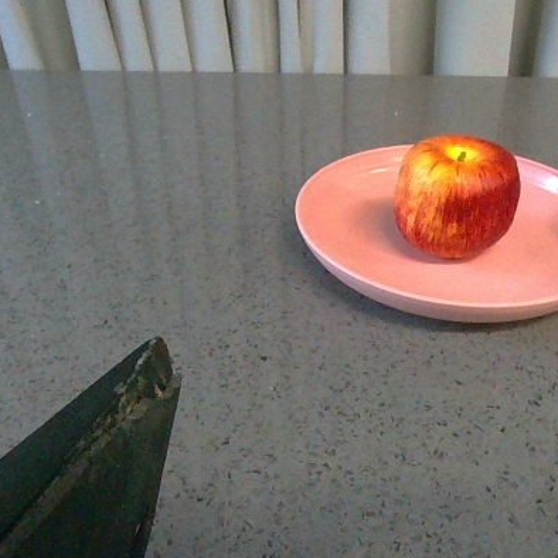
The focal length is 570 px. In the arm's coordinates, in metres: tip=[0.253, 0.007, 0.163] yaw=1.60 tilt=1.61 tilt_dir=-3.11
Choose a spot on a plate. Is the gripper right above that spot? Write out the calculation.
Plate: at (350, 227)
Where the gripper would land: below the picture
Error right in the picture ≈ -0.003 m
Error up in the picture ≈ 0.236 m
Picture right, in the arm's axes = (cos(yaw), sin(yaw)) = (cos(1.60), sin(1.60)) = (-0.029, 1.000)
Picture up, in the arm's axes = (-sin(yaw), cos(yaw)) = (-1.000, -0.029)
Move = error right × picture right + error up × picture up = -0.003 × (-0.029, 1.000) + 0.236 × (-1.000, -0.029) = (-0.236, -0.010) m
Goal = tip + move = (0.253, 0.007) + (-0.236, -0.010) = (0.017, -0.003) m
Length of the move = √((-0.236)² + (-0.010)²) = 0.236 m
Lined up (within 0.02 m)? 0.236 ≥ 0.02, so no
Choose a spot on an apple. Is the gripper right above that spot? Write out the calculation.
Apple: at (458, 197)
Where the gripper would land: below the picture
Error right in the picture ≈ 0.051 m
Error up in the picture ≈ 0.188 m
Picture right, in the arm's axes = (cos(yaw), sin(yaw)) = (cos(1.60), sin(1.60)) = (-0.029, 1.000)
Picture up, in the arm's axes = (-sin(yaw), cos(yaw)) = (-1.000, -0.029)
Move = error right × picture right + error up × picture up = 0.051 × (-0.029, 1.000) + 0.188 × (-1.000, -0.029) = (-0.189, 0.046) m
Goal = tip + move = (0.253, 0.007) + (-0.189, 0.046) = (0.064, 0.053) m
Length of the move = √((-0.189)² + 0.046²) = 0.195 m
Lined up (within 0.02 m)? 0.195 ≥ 0.02, so no
